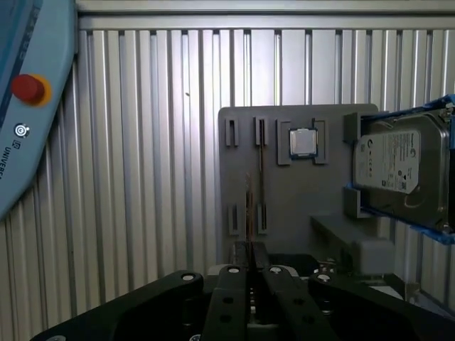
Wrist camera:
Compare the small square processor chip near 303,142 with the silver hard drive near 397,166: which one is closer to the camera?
The silver hard drive is closer to the camera.
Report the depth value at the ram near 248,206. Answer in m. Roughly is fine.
0.36 meters, roughly.
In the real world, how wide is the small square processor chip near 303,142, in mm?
Around 34 millimeters, I'd say.
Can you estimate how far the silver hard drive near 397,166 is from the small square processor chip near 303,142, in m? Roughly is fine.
About 0.11 meters, straight-line.
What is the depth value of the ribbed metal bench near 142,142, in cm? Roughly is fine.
About 36 centimeters from the camera.
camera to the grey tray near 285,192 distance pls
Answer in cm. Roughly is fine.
I'd say 36 centimeters.
